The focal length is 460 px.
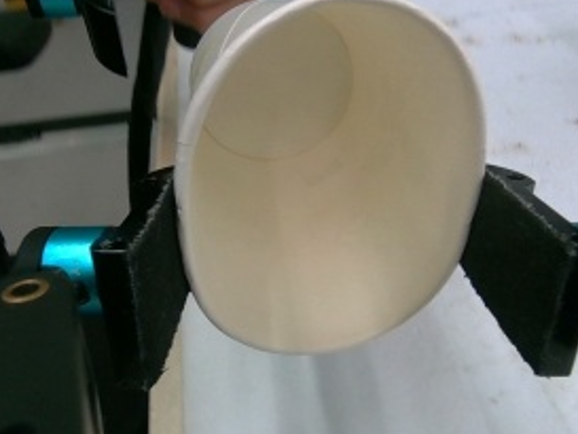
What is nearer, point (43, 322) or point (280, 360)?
point (43, 322)

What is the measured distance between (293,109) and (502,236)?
74 millimetres

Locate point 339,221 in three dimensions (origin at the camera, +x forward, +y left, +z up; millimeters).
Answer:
(122, -13, -1)

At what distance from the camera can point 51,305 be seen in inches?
2.51

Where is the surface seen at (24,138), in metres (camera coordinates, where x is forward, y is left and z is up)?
(1.413, 0.812, 0.240)

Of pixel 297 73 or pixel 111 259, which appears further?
pixel 297 73

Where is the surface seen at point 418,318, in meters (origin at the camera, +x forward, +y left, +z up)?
(0.205, -0.058, -0.045)

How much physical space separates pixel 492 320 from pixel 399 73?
0.463ft

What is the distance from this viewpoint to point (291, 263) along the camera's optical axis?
111 millimetres

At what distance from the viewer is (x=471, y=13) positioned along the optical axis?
0.41m

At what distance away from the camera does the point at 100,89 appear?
1.60 metres

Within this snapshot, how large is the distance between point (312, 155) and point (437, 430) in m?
0.11

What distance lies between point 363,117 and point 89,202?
3.942 feet

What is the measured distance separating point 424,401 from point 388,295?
0.10 meters

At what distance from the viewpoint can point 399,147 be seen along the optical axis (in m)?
0.11

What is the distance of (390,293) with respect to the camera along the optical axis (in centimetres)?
10.5

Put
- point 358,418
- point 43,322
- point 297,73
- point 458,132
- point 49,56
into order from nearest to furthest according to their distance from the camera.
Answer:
point 43,322, point 458,132, point 297,73, point 358,418, point 49,56

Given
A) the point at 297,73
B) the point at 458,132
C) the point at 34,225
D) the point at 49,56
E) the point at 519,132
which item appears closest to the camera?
the point at 458,132

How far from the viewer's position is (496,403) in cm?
17.6

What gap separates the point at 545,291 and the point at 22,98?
184.9 centimetres

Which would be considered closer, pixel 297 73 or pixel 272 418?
pixel 297 73

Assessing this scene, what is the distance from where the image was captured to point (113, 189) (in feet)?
4.03

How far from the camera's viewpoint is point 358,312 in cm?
10.4
